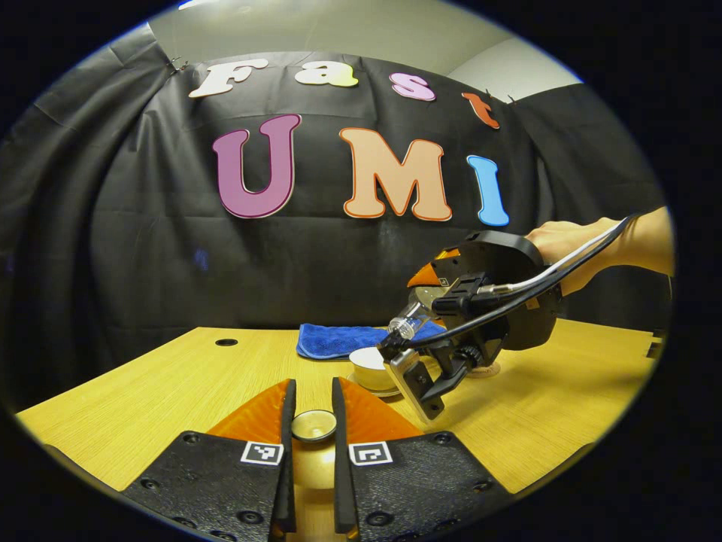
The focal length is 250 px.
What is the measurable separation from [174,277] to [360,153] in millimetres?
648

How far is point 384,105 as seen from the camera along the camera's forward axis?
2.054ft

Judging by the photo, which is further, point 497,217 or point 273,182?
point 497,217

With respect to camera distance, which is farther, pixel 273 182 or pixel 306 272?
pixel 306 272

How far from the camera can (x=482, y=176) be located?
0.715 metres

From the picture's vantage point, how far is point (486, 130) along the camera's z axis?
2.494 ft

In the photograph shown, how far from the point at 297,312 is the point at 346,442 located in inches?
22.52

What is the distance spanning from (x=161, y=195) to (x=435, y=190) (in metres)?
0.801

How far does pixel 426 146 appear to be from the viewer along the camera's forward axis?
653mm

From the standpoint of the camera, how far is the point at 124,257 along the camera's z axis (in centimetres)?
40.5

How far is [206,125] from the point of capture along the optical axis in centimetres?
50.6

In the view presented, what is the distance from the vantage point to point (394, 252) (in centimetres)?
63.9

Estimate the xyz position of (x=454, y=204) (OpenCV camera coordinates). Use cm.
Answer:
(29.4, -22.7, 67.5)

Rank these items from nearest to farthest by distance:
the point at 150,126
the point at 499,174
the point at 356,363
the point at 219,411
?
1. the point at 219,411
2. the point at 356,363
3. the point at 150,126
4. the point at 499,174

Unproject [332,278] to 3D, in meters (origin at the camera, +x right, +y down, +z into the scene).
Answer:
(-0.074, 0.023, 0.619)

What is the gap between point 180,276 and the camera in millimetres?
518

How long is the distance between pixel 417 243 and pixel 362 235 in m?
0.159

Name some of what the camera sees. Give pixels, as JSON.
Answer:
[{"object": "teacup lid", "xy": [313, 425]}]
